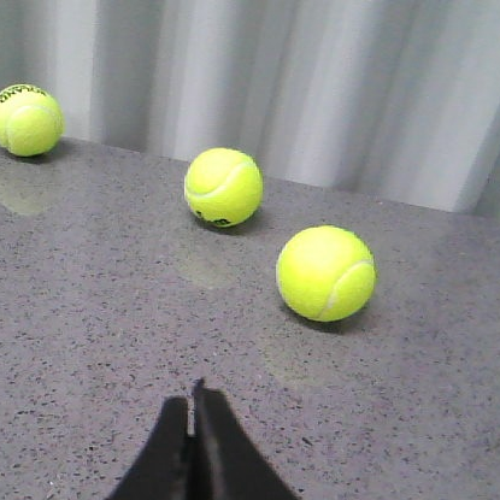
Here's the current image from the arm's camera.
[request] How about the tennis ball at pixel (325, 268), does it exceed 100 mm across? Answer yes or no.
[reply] no
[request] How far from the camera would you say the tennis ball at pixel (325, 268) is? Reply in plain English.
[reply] Roughly 391 mm from the viewpoint.
